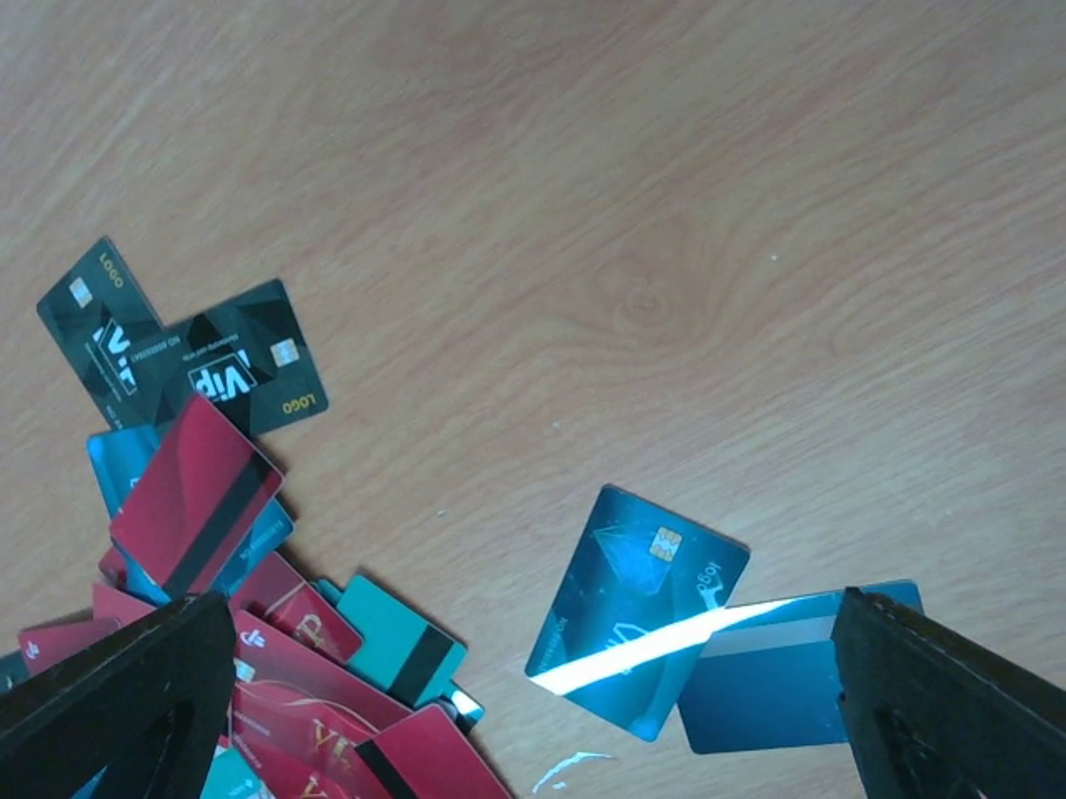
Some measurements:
Q: If the glossy blue VIP card located at (650, 573) were pushed directly away from the red card located at (205, 486), would it move to the left or right in the image?
A: right
Q: Split the photo with one vertical cut so the blue chip card located at (120, 453) and the glossy blue VIP card located at (650, 573) land in different parts: is the glossy blue VIP card located at (650, 573) in the right or left part?
A: right
Q: Looking at this photo's reflection in a mirror, which side of the picture is the blue chip card located at (120, 453) on, right or left?
A: right
Q: Suppose the image is mirrored across its vertical midline. Is the red card located at (205, 486) then left or right of centre?
A: right
Q: With a dark bar growing down from the image's top, would the blue chip card located at (120, 453) stay uncovered longer than the glossy blue VIP card located at (650, 573)?
A: no
